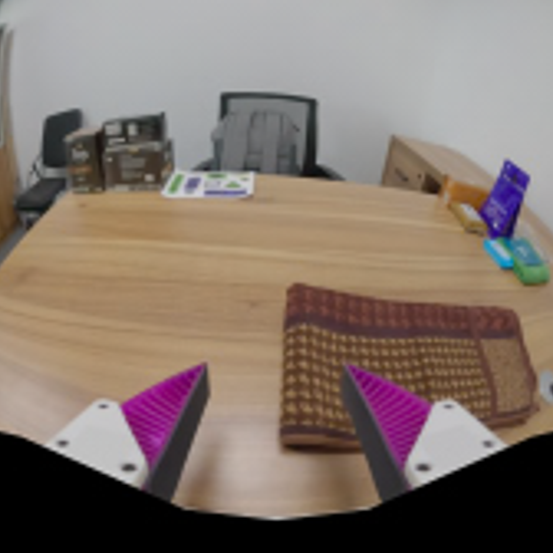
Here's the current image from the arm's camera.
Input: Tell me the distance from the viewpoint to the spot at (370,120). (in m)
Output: 1.505 meters
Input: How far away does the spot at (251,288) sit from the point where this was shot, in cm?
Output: 37.7 centimeters
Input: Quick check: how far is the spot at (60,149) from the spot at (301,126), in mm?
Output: 1559 millimeters
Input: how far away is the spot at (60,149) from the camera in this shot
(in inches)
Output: 52.7 inches
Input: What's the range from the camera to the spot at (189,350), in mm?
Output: 296 millimeters
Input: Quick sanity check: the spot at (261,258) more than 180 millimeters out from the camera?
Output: yes
